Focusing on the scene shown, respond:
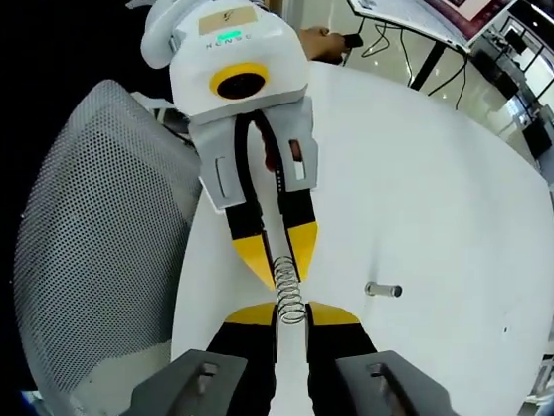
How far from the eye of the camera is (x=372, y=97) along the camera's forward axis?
1.003ft

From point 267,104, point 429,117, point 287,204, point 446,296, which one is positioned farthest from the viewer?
point 429,117

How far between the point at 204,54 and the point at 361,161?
24.5 centimetres

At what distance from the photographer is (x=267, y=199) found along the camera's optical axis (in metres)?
0.244

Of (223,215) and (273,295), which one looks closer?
(273,295)

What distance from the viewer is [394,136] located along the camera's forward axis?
0.278 metres

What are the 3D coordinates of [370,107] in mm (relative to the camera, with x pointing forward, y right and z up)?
(296, 153, 167)

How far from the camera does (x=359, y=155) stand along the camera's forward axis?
26.5 cm

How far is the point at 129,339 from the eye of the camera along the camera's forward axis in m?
0.163

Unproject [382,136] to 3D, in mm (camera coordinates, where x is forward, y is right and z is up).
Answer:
(277, 158, 109)

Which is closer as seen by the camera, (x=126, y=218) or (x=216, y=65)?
(x=216, y=65)

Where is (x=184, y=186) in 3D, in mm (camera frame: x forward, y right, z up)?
(239, -113, 26)

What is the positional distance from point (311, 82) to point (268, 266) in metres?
0.315

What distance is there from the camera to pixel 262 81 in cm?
8.1

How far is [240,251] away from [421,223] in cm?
23.8

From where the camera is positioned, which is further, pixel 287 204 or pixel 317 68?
pixel 317 68

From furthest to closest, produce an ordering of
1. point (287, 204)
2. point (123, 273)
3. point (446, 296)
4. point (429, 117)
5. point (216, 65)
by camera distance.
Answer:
point (429, 117) > point (446, 296) > point (123, 273) > point (287, 204) > point (216, 65)

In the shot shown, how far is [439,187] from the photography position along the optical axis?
252 mm

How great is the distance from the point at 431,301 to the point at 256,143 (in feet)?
1.032

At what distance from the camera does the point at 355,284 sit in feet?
0.696

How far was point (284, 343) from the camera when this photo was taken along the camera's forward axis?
0.191 m

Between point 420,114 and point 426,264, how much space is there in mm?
272

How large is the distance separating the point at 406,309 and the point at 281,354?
6.18 inches
